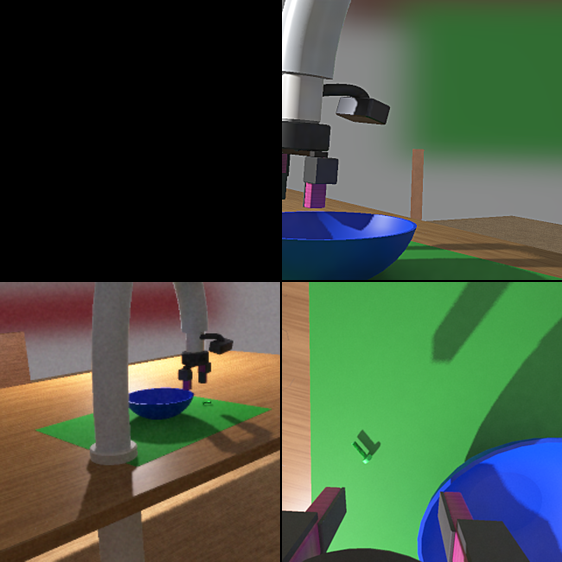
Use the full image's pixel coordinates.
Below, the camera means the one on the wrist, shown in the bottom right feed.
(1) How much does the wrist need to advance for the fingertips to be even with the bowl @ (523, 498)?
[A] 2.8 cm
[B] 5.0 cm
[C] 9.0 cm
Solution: [B]
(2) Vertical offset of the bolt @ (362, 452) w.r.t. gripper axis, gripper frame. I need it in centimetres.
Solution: 1.3 cm up.
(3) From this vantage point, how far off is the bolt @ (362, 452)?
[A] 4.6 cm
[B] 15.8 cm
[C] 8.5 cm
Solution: [B]
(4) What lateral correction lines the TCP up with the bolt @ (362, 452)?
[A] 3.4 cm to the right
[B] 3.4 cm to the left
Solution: [B]
